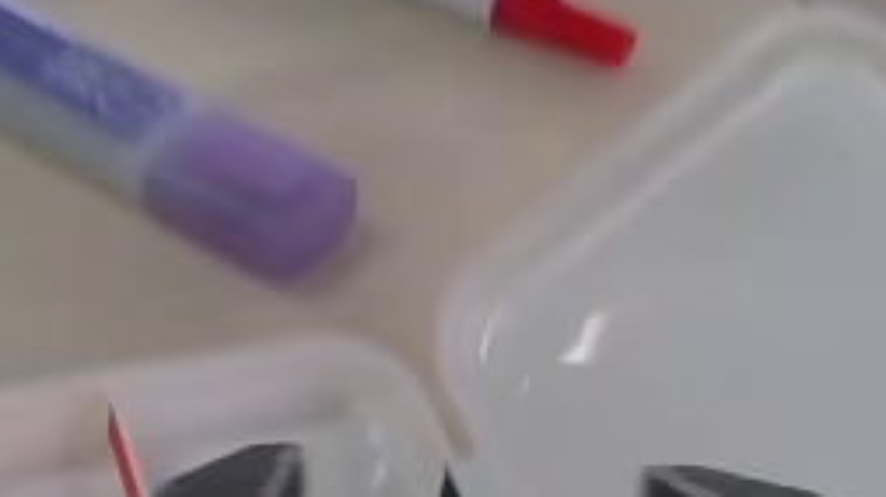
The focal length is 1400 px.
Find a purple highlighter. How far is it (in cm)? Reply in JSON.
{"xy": [215, 173], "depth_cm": 26.3}
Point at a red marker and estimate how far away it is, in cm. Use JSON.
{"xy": [516, 5], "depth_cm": 31.2}
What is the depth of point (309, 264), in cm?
26.1
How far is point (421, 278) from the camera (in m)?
0.263
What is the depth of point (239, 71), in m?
0.303
